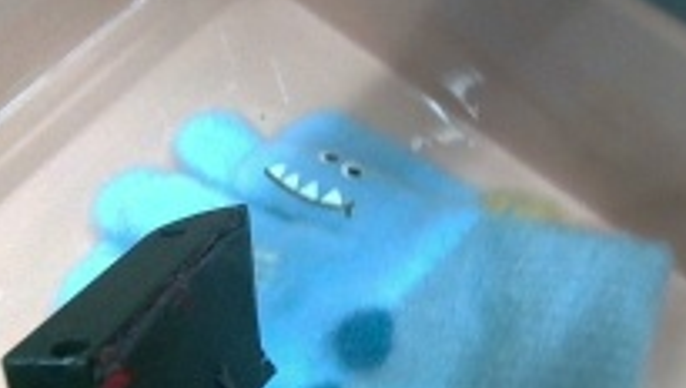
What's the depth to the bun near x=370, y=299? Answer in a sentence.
I don't see a bun.
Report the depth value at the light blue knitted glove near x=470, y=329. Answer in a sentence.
In camera coordinates, the light blue knitted glove near x=470, y=329 has a depth of 151 millimetres.
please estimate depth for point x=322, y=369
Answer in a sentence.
Measured from the camera, point x=322, y=369 is 157 millimetres away.
